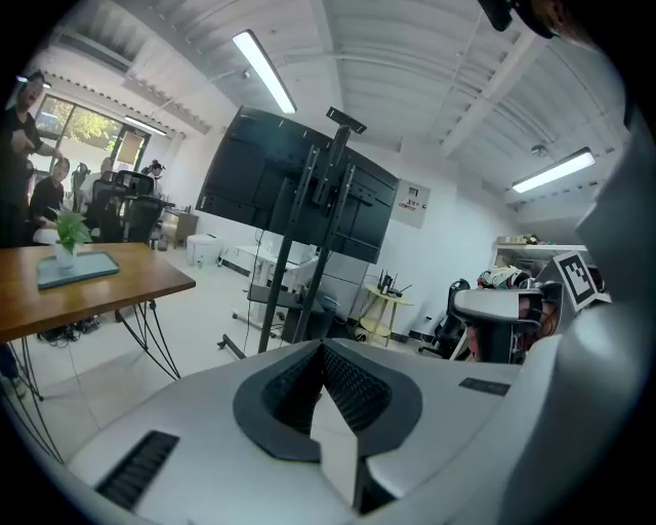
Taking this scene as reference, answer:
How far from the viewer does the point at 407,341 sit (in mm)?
2107

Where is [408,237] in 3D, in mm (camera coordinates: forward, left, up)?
(2008, -1173, 308)

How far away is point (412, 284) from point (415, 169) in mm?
1716

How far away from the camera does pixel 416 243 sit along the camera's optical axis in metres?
1.998

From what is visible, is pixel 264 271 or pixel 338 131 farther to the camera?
pixel 264 271

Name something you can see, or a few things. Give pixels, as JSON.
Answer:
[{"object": "stand", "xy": [274, 269]}]

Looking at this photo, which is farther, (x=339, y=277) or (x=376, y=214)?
(x=339, y=277)

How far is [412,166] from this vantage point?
76.42 inches

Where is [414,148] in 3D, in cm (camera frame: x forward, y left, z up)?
(191.6, -140.5, 174.4)

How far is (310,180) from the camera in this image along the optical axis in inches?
28.75

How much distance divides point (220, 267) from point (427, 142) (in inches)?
164.69

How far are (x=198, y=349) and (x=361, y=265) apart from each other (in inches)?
69.18

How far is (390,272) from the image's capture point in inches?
81.51

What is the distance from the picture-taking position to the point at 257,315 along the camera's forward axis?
1.470 metres

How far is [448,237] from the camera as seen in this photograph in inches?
76.08

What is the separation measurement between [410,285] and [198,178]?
4675mm

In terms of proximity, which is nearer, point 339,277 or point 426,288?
point 339,277

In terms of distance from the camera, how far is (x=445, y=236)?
76.24 inches
